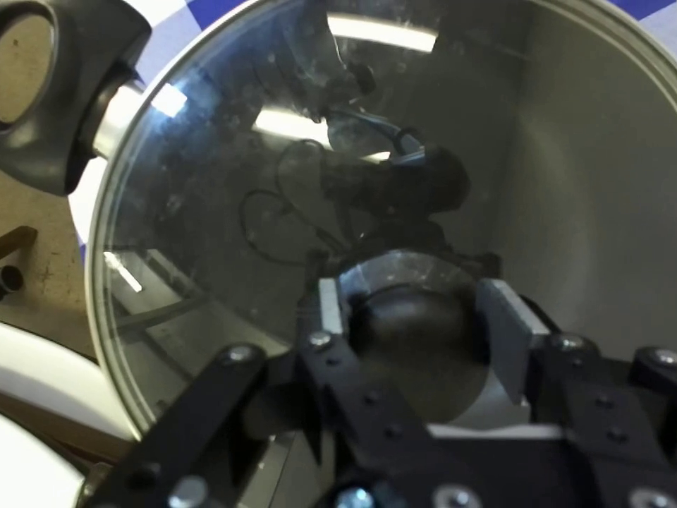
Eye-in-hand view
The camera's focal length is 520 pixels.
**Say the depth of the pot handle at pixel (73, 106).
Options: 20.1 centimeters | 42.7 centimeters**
20.1 centimeters

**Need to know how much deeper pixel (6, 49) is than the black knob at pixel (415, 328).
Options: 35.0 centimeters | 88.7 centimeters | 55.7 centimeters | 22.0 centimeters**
88.7 centimeters

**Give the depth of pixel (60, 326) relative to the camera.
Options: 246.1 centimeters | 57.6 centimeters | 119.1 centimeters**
119.1 centimeters

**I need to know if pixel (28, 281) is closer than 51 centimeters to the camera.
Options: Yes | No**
No

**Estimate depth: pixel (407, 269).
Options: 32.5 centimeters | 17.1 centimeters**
17.1 centimeters

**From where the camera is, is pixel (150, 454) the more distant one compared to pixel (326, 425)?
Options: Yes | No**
No

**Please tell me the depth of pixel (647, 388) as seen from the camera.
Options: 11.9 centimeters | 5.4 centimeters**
11.9 centimeters

